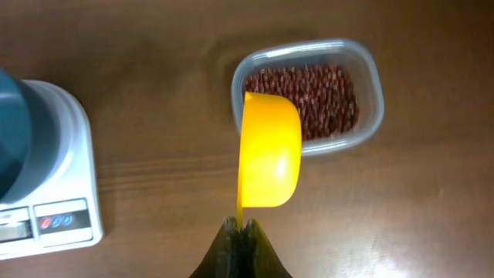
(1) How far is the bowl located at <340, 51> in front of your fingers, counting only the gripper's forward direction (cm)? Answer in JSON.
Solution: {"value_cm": 22.6}
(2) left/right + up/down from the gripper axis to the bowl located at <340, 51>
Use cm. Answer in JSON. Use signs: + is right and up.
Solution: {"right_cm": 10.7, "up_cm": 4.4}
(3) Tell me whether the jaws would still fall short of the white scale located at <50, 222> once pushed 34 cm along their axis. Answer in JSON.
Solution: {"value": false}
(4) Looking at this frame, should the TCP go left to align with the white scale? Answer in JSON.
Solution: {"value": true}
